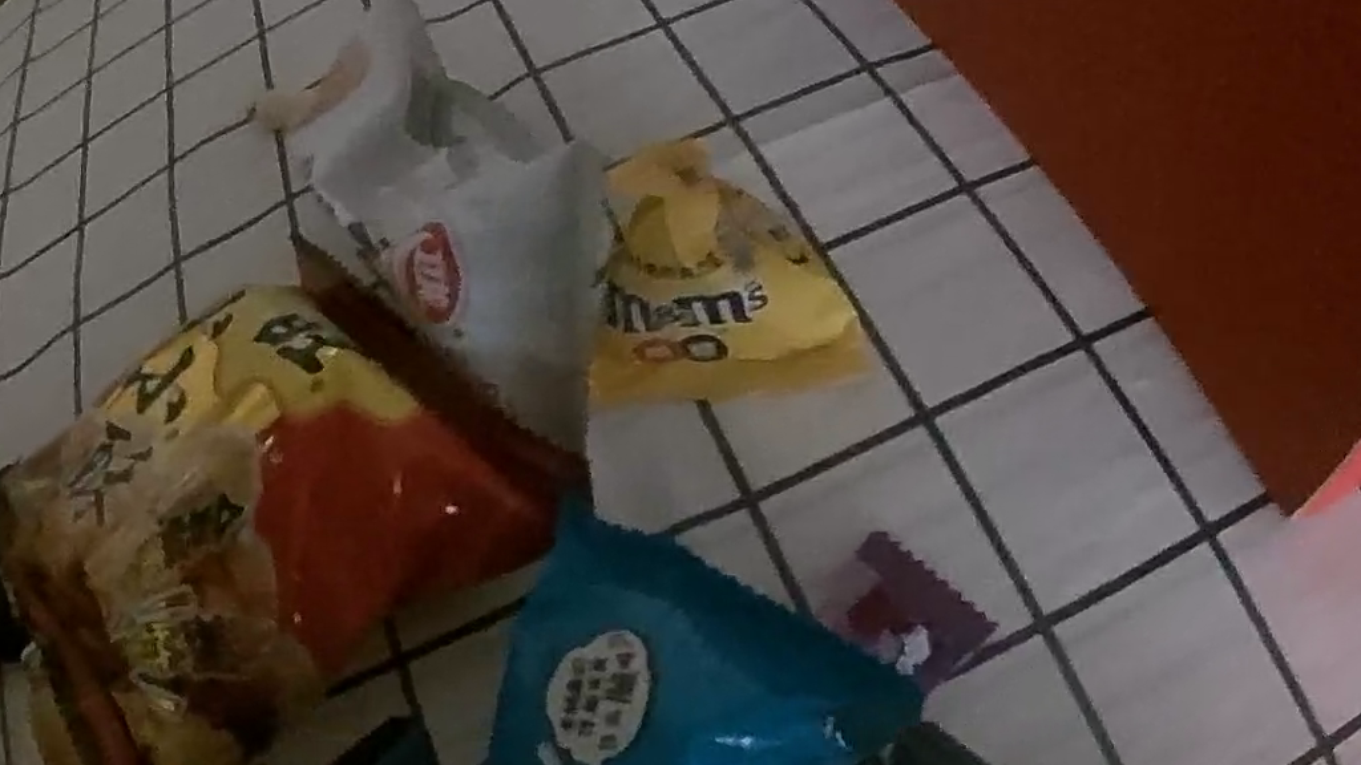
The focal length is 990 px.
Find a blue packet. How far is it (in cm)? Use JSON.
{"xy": [666, 713], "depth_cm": 12.5}
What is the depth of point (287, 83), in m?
0.276
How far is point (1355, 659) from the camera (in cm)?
15.1
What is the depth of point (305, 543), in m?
0.155
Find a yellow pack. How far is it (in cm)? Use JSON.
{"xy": [718, 299], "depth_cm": 17.9}
